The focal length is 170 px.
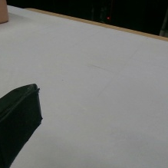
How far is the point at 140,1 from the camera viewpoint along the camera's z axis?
154.2cm

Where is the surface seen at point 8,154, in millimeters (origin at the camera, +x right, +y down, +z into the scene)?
(-28, 27, 68)

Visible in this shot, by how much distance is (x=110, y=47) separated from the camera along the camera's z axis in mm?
343

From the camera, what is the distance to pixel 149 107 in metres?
0.194

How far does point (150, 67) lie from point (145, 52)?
0.067 metres

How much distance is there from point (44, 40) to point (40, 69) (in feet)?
0.404

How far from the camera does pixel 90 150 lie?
14.9cm

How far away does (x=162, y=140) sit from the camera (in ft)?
0.508

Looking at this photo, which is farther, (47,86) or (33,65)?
(33,65)

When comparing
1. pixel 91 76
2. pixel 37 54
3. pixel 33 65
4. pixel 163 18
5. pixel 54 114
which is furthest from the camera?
pixel 163 18

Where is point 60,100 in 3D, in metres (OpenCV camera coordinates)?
(-0.027, 0.020, 0.205)

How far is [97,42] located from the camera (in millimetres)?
365

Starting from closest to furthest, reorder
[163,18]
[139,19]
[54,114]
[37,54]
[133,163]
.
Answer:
[133,163] < [54,114] < [37,54] < [163,18] < [139,19]

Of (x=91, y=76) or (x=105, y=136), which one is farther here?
(x=91, y=76)

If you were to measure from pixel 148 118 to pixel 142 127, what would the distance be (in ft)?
0.053

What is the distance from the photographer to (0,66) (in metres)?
0.271

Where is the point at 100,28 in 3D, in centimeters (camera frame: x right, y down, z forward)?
(4.7, -15.4, 45.7)

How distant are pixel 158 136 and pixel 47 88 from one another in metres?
0.145

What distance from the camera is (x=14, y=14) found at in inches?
20.21

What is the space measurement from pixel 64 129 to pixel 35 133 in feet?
0.089

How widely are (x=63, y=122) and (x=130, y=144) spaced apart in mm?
72

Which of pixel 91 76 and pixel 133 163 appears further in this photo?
pixel 91 76

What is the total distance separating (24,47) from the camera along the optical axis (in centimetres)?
33.2
